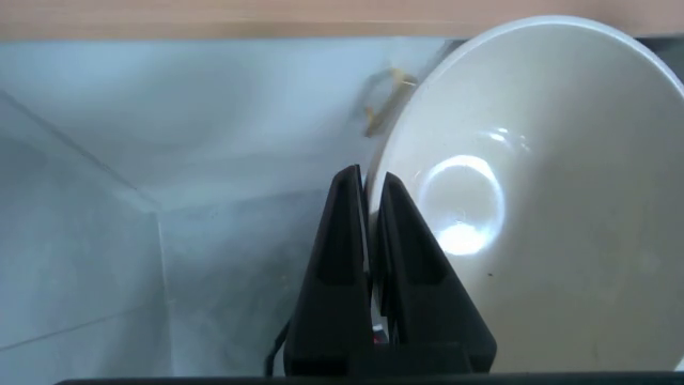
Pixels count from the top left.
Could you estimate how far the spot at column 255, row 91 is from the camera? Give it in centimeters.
28.3
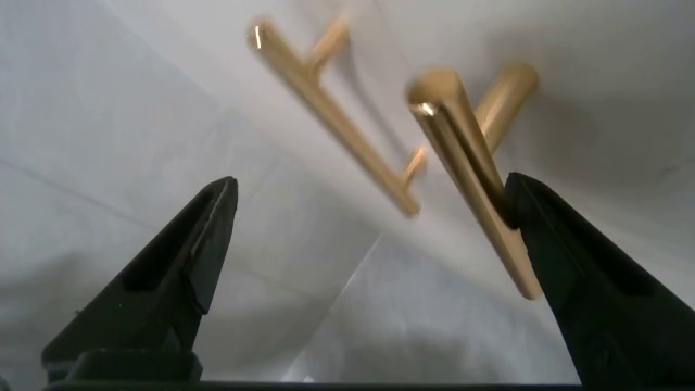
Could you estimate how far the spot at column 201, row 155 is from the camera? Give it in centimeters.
53.2
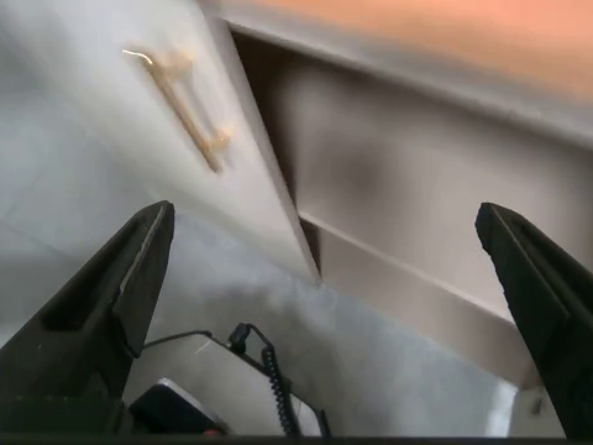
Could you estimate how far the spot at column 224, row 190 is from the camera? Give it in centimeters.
57.2
